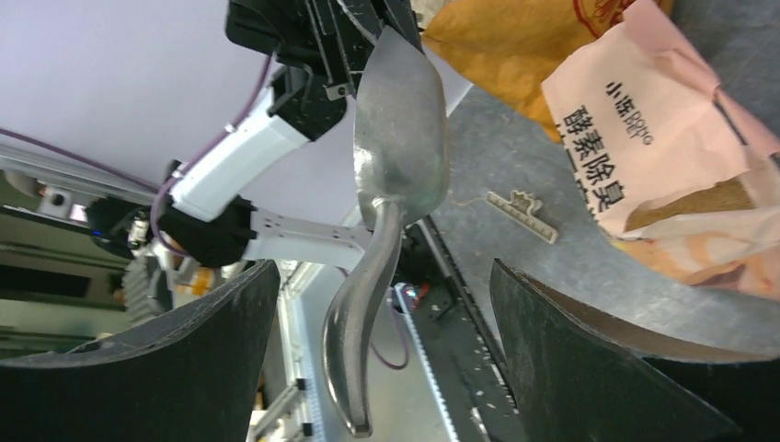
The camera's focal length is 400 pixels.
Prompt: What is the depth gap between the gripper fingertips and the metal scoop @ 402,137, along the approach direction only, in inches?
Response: 3.0in.

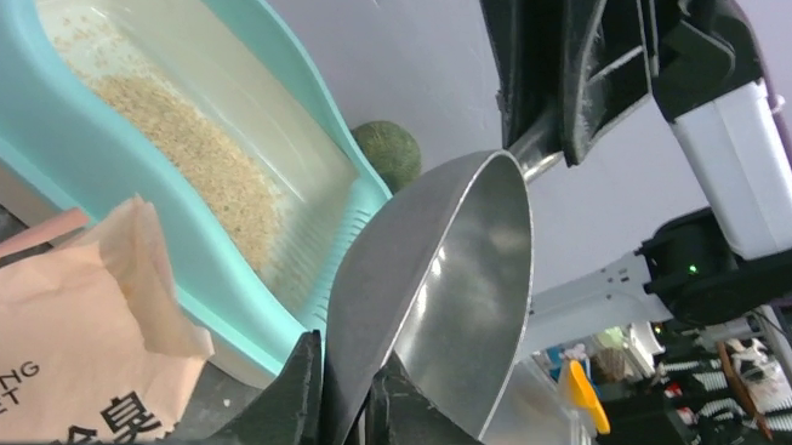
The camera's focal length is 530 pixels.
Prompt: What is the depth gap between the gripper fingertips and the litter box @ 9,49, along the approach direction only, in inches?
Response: 9.1in.

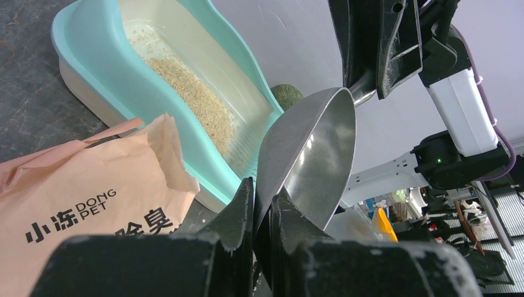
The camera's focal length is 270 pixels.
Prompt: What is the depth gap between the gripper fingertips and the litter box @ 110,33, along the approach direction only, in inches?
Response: 9.7in.

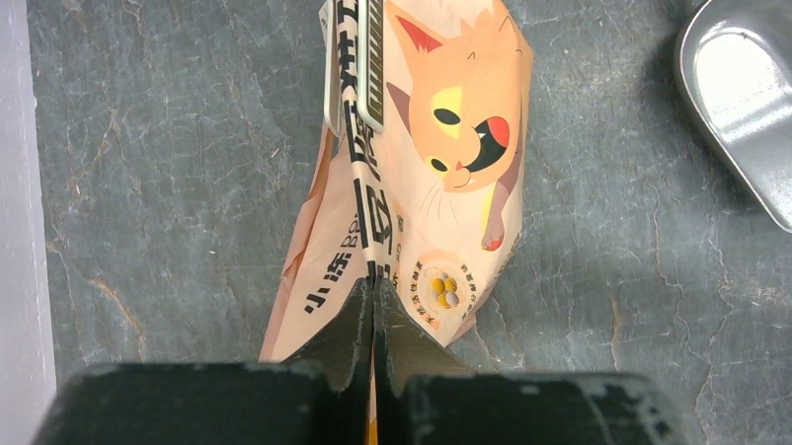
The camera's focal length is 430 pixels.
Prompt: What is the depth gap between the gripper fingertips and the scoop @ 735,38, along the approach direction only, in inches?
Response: 6.7in.

